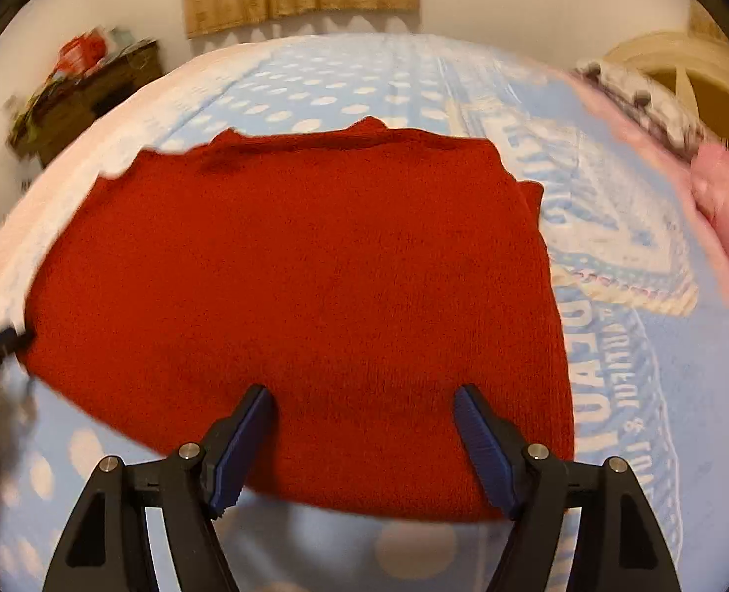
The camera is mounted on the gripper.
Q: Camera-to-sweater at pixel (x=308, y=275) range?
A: Around 15.5 centimeters
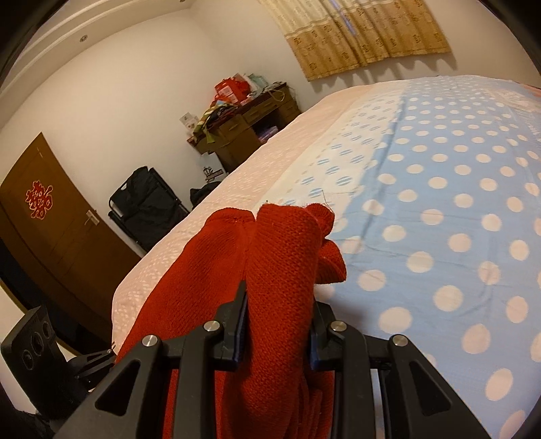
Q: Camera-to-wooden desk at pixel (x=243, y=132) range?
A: Around 167.8 centimeters
